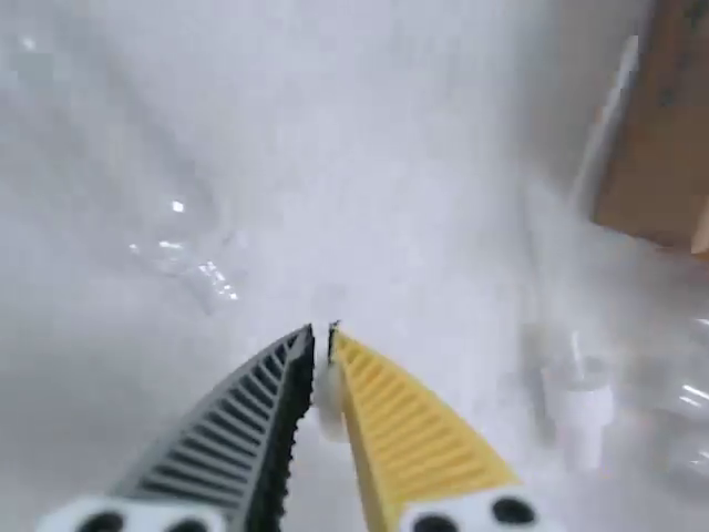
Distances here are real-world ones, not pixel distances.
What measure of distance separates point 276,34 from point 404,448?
0.13m

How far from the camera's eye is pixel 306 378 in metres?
0.12

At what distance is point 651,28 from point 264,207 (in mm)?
137

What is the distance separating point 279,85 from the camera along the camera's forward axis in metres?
0.16

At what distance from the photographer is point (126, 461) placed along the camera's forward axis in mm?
190

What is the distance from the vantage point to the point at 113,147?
0.536ft

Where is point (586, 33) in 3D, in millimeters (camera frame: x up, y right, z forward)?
(74, 73, 159)

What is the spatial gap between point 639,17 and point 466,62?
2.18 inches

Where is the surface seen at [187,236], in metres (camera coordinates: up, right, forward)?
(0.011, -0.057, 0.171)

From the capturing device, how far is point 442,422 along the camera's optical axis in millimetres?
99

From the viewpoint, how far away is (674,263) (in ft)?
0.58

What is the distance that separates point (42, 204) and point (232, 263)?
2.54 inches

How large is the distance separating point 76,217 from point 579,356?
0.19m

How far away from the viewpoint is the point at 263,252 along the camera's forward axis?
6.81 inches

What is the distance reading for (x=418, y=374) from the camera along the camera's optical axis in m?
0.19

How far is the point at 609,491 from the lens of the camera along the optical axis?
0.650 feet

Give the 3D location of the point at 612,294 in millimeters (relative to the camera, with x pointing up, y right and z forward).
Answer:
(-10, 93, 183)

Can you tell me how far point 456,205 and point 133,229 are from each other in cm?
11.0
